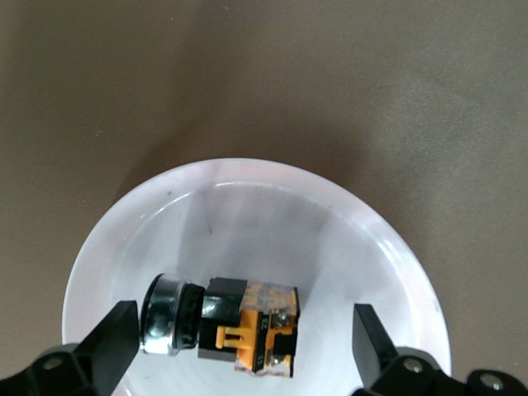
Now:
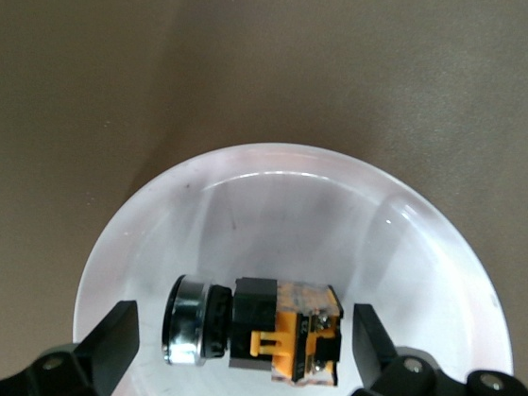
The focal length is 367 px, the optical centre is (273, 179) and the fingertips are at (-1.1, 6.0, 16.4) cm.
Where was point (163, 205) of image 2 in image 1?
[146, 210]
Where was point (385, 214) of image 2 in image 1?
[347, 225]
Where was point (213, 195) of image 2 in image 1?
[193, 201]
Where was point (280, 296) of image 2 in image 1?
[246, 295]
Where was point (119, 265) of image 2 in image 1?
[105, 264]
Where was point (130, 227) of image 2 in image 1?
[116, 229]
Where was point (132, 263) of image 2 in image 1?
[117, 262]
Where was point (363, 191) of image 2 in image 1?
[327, 204]
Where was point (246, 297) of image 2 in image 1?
[215, 296]
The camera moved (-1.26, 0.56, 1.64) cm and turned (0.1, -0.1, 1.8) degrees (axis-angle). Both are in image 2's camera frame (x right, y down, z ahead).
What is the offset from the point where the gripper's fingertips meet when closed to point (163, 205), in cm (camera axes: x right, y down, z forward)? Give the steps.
In image 1: (146, 210)
Lens distortion: small, but there's too little parallax to triangulate reliably
Depth ≈ 16.5 cm
Right of the camera = (x - centre x) × depth / focal length = (163 - 273) × 16.5 / 367 = -4.9 cm
Down from the camera = (y - centre y) × depth / focal length = (205 - 179) × 16.5 / 367 = 1.2 cm
From the fingertips = (right, down, depth) - fingertips = (-4.9, 1.2, 16.5) - (-1.1, 6.0, 16.4) = (-3.8, -4.8, 0.1) cm
If I closed now, would that point be between the fingertips? no
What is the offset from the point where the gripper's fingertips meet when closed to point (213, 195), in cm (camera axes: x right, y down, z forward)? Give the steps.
In image 1: (193, 201)
Lens distortion: small
With the camera's turn undone = (193, 201) rotated by (-0.1, 0.1, -1.8) degrees = (194, 204)
Disparity in x = 194 - 213 = -19 px
Pixels from centre = 194 - 273 = -79 px
Depth = (focal length × move right - pixels from centre × move ahead) / disparity = (367 × (-1.26) - (-79) × 1.64) / (-19) = (-462.42 - (-129.56)) / (-19) = -332.86 / (-19) = 17.5 cm
Right of the camera = (x - centre x) × depth / focal length = (213 - 273) × 17.5 / 367 = -2.9 cm
Down from the camera = (y - centre y) × depth / focal length = (195 - 179) × 17.5 / 367 = 0.8 cm
From the fingertips = (right, down, depth) - fingertips = (-2.9, 0.8, 17.5) - (-1.1, 6.0, 16.4) = (-1.8, -5.2, 1.1) cm
If I closed now, would that point be between the fingertips? no
